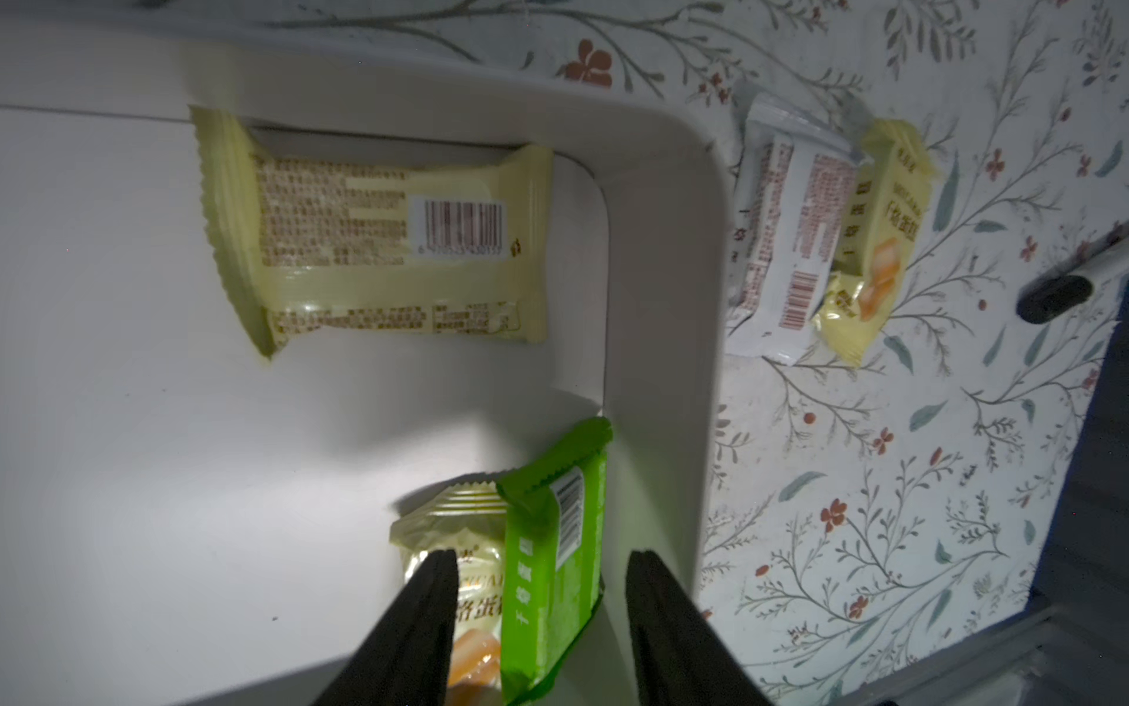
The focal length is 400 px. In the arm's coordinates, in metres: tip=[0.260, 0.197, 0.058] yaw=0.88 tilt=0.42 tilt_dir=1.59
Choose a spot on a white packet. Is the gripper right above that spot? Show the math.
White packet: at (797, 172)
Spot straight below the gripper: (532, 531)
Error right in the image ≈ 0.104 m
Error up in the image ≈ 0.098 m
Image right, in the arm's axes = (cos(yaw), sin(yaw)) = (cos(0.88), sin(0.88)) = (0.637, 0.771)
Image up, in the arm's axes = (-sin(yaw), cos(yaw)) = (-0.771, 0.637)
Move = error right × image right + error up × image up = 0.104 × (0.637, 0.771) + 0.098 × (-0.771, 0.637) = (-0.009, 0.143) m
Target = tip + move = (0.260, 0.197) + (-0.009, 0.143) = (0.251, 0.340) m
Distance to move = √((-0.009)² + 0.143²) = 0.143 m
Lined up (within 0.02 m)? 0.143 ≥ 0.02, so no
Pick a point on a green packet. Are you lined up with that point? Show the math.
Green packet: at (550, 493)
Spot straight below the gripper: (532, 531)
Error right in the image ≈ 0.006 m
Error up in the image ≈ 0.009 m
Image right, in the arm's axes = (cos(yaw), sin(yaw)) = (cos(0.88), sin(0.88)) = (0.637, 0.771)
Image up, in the arm's axes = (-sin(yaw), cos(yaw)) = (-0.771, 0.637)
Move = error right × image right + error up × image up = 0.006 × (0.637, 0.771) + 0.009 × (-0.771, 0.637) = (-0.003, 0.010) m
Target = tip + move = (0.260, 0.197) + (-0.003, 0.010) = (0.257, 0.207) m
Distance to move = √((-0.003)² + 0.010²) = 0.010 m
Lined up (within 0.02 m)? 0.010 < 0.02, so yes
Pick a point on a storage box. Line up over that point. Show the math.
Storage box: at (209, 513)
Spot straight below the gripper: (532, 531)
Error right in the image ≈ -0.086 m
Error up in the image ≈ 0.003 m
Image right, in the arm's axes = (cos(yaw), sin(yaw)) = (cos(0.88), sin(0.88)) = (0.637, 0.771)
Image up, in the arm's axes = (-sin(yaw), cos(yaw)) = (-0.771, 0.637)
Move = error right × image right + error up × image up = -0.086 × (0.637, 0.771) + 0.003 × (-0.771, 0.637) = (-0.057, -0.064) m
Target = tip + move = (0.260, 0.197) + (-0.057, -0.064) = (0.203, 0.133) m
Distance to move = √((-0.057)² + (-0.064)²) = 0.086 m
Lined up already (within 0.02 m)? 0.086 ≥ 0.02, so no
